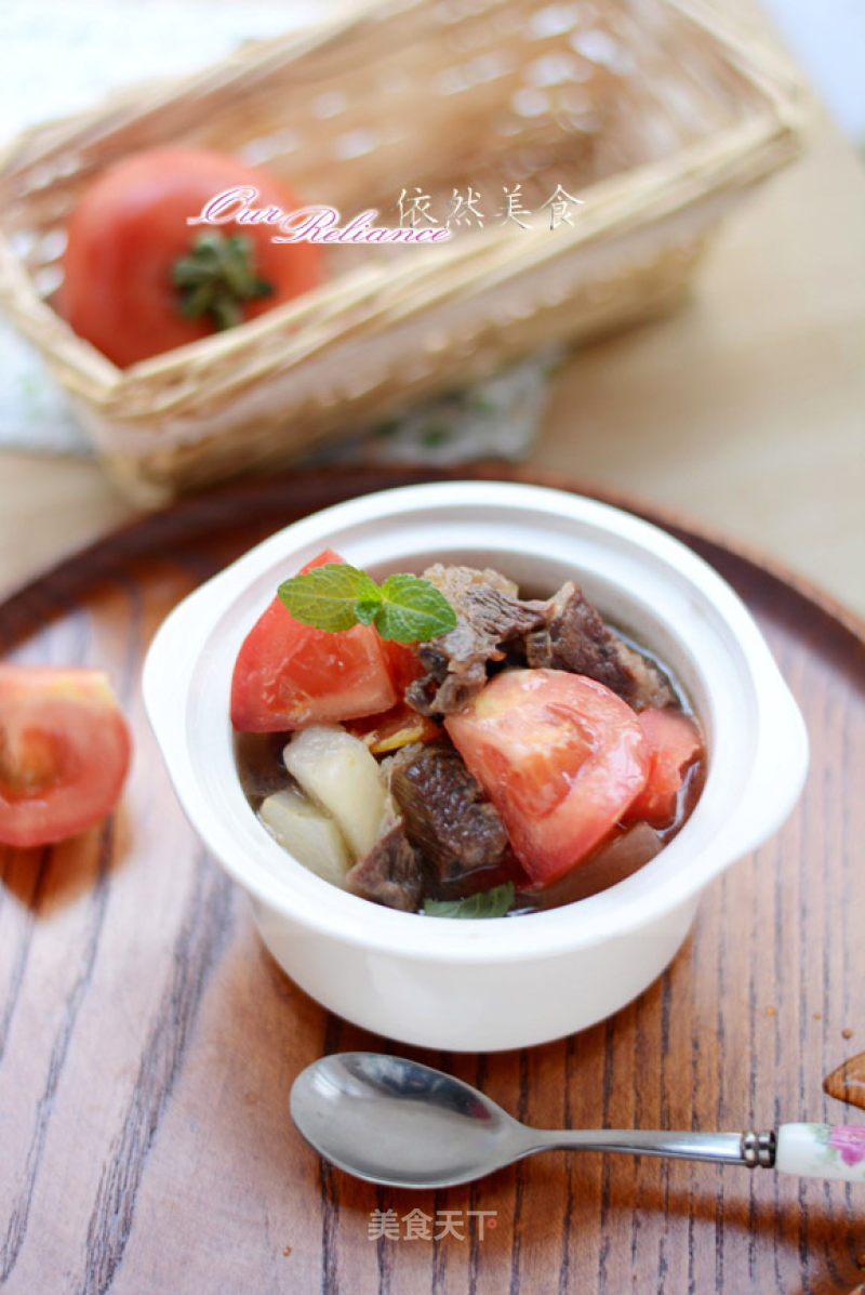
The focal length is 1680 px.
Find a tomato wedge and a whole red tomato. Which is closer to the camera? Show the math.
Tomato wedge: pixel (553, 763), depth: about 36.6 cm
Whole red tomato: pixel (158, 250), depth: about 51.1 cm
Compare the depths: 36.6 < 51.1
Closer to the camera: tomato wedge
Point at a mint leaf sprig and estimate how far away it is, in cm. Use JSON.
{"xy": [368, 603], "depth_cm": 38.0}
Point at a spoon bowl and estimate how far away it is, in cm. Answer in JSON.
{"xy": [401, 1121], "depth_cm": 37.9}
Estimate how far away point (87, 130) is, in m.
0.530
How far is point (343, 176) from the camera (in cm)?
59.7
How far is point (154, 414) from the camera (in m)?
0.466
